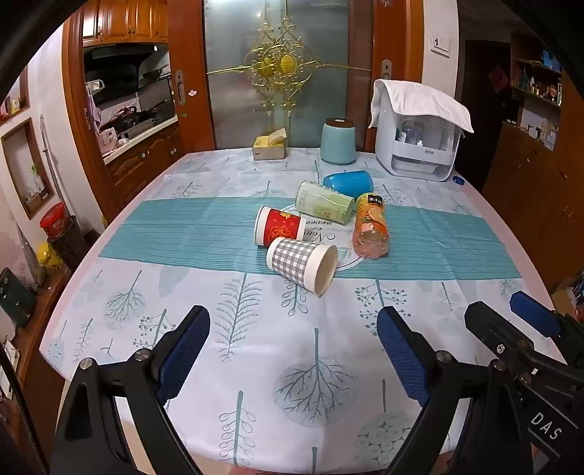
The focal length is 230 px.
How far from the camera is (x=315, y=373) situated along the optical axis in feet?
0.769

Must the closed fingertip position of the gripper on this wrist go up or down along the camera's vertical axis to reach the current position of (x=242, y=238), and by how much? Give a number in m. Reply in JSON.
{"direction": "up", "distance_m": 0.053}

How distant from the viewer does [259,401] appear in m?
0.210

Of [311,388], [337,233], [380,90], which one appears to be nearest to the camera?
[311,388]

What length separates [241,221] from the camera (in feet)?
1.473

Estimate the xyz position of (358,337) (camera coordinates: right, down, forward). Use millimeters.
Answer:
(89, 116, 267)

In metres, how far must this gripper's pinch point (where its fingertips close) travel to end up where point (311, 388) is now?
0.157

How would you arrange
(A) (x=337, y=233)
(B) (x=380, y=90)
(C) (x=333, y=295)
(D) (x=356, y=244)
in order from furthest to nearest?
(B) (x=380, y=90) > (A) (x=337, y=233) > (D) (x=356, y=244) > (C) (x=333, y=295)

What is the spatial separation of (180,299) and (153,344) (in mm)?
85

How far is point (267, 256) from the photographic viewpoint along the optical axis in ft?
1.057

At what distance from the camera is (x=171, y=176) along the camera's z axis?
64.1cm

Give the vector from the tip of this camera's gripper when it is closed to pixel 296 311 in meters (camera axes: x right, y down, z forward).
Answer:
(0.009, 0.051, 0.169)

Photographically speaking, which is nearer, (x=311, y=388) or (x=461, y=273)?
(x=311, y=388)

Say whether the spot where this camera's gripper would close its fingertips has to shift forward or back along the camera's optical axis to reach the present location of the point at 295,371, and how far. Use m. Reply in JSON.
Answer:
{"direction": "forward", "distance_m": 0.106}

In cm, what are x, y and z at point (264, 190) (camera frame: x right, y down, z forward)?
(-6.4, -14.1, 53.8)

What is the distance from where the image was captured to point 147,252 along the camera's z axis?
1.263ft

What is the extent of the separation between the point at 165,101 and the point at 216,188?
5.890ft

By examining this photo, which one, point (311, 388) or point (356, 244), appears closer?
point (311, 388)

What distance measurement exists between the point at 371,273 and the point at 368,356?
0.142m

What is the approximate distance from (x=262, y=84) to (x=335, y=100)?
27.3cm

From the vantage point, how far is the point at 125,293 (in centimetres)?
31.1

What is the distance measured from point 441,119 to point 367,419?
2.347 ft

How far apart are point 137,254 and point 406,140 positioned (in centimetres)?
73.0

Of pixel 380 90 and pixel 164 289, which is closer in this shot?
pixel 164 289

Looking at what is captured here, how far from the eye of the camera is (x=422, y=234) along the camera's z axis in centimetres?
41.6

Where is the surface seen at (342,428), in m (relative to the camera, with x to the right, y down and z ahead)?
(0.056, 0.197, 0.183)

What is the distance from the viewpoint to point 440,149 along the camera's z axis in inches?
21.33
